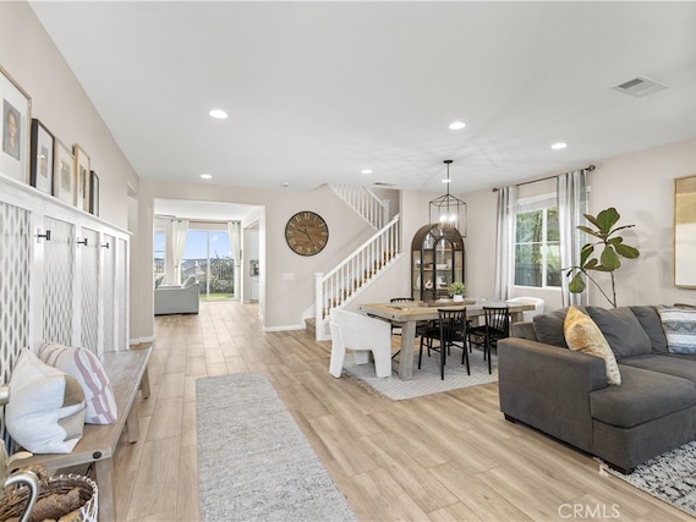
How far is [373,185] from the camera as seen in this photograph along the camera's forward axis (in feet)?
21.3

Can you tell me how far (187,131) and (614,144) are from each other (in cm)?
481

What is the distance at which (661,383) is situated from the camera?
2.45 m

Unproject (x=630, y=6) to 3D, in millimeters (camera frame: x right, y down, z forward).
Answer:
(1508, -1357, 1913)

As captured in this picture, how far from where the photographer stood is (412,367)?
437 centimetres

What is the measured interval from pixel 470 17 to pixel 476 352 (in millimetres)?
4464

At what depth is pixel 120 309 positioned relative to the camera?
3.79 meters

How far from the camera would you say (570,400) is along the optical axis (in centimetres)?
247

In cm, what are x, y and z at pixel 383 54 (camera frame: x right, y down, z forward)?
(23, -136, 236)

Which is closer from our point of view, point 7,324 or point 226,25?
point 7,324

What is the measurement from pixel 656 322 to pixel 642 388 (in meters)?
1.50

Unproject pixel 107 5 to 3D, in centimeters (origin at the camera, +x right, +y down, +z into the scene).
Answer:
(-127, -135, 190)

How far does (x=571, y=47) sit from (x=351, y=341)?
318 centimetres

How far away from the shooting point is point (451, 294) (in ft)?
17.8

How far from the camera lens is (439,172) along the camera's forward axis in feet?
18.4

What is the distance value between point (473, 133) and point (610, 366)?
252cm

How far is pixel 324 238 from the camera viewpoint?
286 inches

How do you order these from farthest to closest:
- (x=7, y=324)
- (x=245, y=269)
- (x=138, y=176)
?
(x=245, y=269), (x=138, y=176), (x=7, y=324)

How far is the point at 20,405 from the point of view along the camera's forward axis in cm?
147

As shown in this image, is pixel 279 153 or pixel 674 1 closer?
pixel 674 1

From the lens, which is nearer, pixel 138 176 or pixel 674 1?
pixel 674 1

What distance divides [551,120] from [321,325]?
4.33m

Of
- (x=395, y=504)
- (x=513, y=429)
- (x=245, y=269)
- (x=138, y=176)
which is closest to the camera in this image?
(x=395, y=504)
